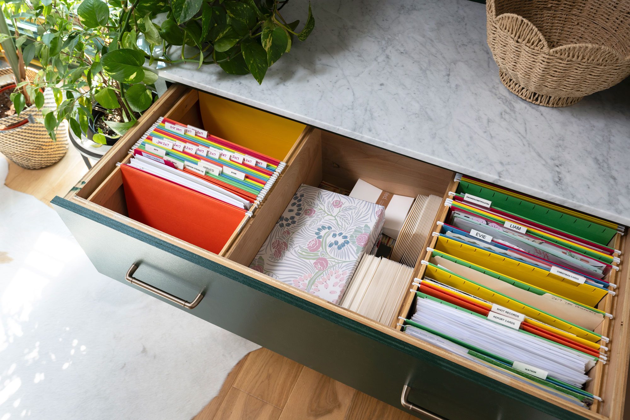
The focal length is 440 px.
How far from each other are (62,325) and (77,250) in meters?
0.28

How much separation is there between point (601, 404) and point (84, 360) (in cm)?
138

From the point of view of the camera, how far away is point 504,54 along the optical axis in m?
0.97

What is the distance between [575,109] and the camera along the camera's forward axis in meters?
1.06

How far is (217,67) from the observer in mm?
1151

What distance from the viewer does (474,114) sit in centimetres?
105

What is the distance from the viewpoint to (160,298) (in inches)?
50.8

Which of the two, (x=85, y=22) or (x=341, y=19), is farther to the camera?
(x=341, y=19)

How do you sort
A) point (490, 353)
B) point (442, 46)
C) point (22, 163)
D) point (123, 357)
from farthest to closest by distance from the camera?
point (22, 163) → point (123, 357) → point (442, 46) → point (490, 353)

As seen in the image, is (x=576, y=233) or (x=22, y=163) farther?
(x=22, y=163)

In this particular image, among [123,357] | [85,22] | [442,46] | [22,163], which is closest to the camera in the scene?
[85,22]

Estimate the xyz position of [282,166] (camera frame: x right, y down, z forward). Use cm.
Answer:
(-8, -11, 108)

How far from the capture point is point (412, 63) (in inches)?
45.4

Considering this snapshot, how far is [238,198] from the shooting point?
102 centimetres

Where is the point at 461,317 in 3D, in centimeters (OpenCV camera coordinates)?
(28, 21, 86)

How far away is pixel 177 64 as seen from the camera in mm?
1150

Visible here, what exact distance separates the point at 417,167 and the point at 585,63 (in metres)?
0.51

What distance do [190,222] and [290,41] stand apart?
51 centimetres

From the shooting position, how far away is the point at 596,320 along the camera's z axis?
0.88 metres

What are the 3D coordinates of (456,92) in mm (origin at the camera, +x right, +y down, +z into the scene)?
(349, -290, 1092)

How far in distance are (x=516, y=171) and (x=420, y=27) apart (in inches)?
20.5

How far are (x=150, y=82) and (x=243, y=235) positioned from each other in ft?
1.50
